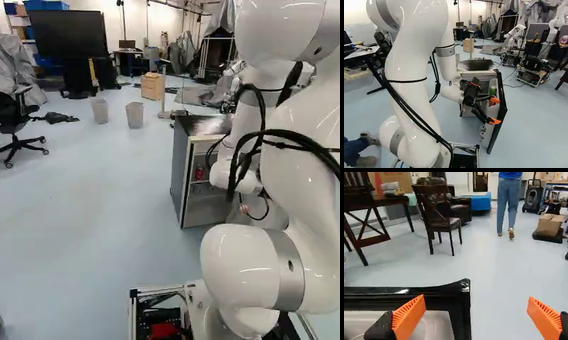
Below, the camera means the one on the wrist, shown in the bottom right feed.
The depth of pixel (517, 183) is 2.134 m.
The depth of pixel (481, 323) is 0.919 m.
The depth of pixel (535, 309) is 0.137 m.
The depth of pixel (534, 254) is 1.776 m.
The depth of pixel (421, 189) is 1.649 m.
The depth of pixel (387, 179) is 2.158 m.
